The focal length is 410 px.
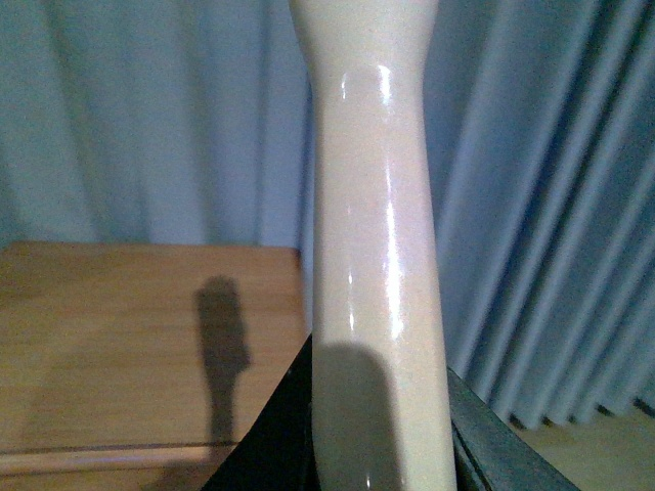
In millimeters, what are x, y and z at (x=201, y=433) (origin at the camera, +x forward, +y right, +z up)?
(412, -129, -186)

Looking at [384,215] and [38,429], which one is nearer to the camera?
[384,215]

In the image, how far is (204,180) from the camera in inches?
26.52

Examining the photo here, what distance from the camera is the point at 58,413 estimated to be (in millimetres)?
410

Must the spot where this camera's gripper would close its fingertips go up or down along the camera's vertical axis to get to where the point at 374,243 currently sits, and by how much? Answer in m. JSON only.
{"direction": "up", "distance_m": 0.024}

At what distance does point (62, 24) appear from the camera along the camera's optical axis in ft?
1.762

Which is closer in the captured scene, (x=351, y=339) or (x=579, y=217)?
(x=351, y=339)

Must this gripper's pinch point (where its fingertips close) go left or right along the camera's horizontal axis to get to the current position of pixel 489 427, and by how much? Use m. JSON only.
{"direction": "right", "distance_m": 0.020}

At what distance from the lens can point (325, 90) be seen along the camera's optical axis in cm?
8.6

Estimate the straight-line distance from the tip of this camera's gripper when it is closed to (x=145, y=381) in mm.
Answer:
435

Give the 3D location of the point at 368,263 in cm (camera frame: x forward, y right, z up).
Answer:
(7.3, 0.7, -0.2)

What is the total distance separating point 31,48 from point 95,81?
8.0 centimetres

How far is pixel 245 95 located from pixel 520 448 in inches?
24.97

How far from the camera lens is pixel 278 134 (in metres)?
0.649

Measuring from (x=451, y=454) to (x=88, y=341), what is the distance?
541 mm

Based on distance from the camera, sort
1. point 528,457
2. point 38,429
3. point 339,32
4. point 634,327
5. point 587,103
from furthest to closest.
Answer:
1. point 634,327
2. point 587,103
3. point 38,429
4. point 339,32
5. point 528,457

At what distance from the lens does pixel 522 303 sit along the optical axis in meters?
0.821

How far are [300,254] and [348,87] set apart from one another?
2.103 ft

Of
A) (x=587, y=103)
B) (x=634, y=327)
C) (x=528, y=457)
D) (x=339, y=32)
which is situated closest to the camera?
(x=528, y=457)

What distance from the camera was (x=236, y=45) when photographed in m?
0.581

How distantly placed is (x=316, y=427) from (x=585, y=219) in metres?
0.807

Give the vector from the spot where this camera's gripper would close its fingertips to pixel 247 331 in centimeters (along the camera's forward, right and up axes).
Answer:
(43.4, -11.4, -8.4)

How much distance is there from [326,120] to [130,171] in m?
0.647

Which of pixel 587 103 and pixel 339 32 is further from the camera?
pixel 587 103

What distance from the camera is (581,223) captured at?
712 millimetres

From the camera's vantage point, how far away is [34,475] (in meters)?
0.369

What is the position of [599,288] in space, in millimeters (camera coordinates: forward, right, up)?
(790, 531, -76)
